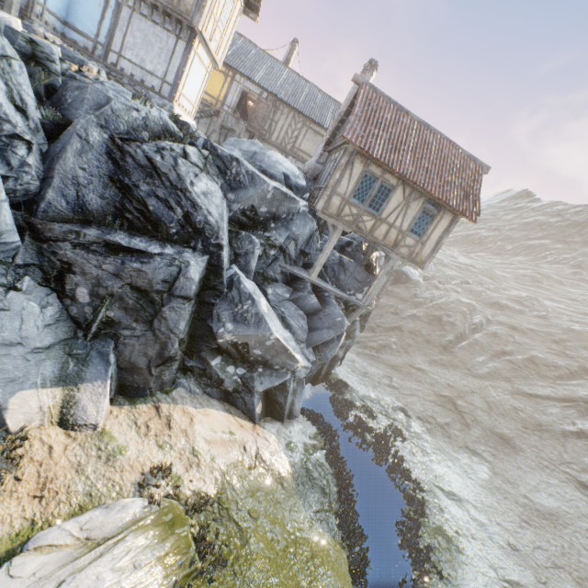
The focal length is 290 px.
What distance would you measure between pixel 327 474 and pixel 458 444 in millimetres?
11979

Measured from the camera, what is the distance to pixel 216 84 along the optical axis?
70.1 ft

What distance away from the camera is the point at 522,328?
35.9 metres

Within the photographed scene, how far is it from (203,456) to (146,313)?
182 inches

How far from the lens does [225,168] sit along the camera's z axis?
10570mm

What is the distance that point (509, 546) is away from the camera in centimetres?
1348

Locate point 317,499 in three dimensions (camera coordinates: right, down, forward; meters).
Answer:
(0.89, 7.77, 11.12)

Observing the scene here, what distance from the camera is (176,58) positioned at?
1270cm

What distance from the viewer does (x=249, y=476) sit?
31.7ft

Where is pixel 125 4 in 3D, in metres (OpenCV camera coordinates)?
(-6.92, -11.89, 12.06)

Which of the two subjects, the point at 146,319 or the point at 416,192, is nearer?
the point at 146,319

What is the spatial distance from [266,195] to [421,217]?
24.2ft

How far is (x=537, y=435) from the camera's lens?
2156 centimetres

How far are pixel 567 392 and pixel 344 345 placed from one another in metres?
21.8

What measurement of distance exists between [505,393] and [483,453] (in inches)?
346

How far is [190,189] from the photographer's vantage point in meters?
9.16

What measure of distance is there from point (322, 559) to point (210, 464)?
169 inches

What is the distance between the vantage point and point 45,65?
25.1ft

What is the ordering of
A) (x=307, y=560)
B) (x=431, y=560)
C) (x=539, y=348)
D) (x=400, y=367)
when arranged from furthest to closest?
1. (x=539, y=348)
2. (x=400, y=367)
3. (x=431, y=560)
4. (x=307, y=560)

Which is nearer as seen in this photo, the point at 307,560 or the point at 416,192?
the point at 307,560

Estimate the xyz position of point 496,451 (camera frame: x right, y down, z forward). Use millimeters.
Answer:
(13695, 10652, 19875)

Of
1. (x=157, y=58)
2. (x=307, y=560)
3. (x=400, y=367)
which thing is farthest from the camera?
(x=400, y=367)

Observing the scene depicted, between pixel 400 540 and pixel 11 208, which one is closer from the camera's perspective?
pixel 11 208
